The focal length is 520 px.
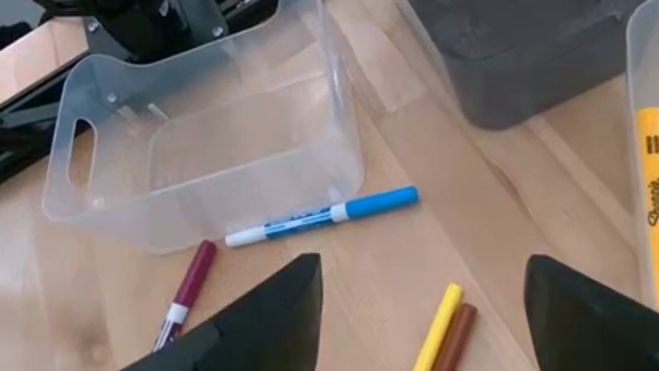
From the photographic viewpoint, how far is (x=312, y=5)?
35.4 centimetres

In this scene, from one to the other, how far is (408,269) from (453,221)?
4.1 cm

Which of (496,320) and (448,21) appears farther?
(448,21)

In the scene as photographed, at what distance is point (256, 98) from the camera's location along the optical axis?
16.95 inches

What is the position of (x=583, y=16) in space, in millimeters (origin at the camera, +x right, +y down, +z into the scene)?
(136, -91, 267)

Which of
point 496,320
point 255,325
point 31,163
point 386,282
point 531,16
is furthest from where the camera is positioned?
point 31,163

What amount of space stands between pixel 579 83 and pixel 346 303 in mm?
202

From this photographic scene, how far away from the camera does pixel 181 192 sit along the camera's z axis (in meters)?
0.305

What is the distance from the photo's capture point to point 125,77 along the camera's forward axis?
1.360 feet

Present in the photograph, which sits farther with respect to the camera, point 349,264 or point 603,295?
point 349,264

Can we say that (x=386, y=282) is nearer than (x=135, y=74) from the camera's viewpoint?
Yes

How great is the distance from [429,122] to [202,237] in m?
0.178

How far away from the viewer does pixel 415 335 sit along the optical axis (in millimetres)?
295

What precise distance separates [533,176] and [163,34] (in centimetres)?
31.8

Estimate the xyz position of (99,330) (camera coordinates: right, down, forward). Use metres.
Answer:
(-0.161, 0.103, 0.379)

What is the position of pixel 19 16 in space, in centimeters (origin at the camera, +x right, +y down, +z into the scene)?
(-119.5, -65.4, 214.2)

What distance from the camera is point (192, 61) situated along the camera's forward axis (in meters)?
0.415

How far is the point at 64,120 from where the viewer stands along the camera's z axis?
0.376m

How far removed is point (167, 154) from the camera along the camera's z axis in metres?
0.434

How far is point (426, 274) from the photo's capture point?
1.016 ft

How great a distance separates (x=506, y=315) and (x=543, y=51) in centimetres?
14.8

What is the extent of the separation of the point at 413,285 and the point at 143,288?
7.81 inches

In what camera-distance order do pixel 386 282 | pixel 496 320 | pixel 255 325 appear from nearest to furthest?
pixel 255 325 < pixel 496 320 < pixel 386 282
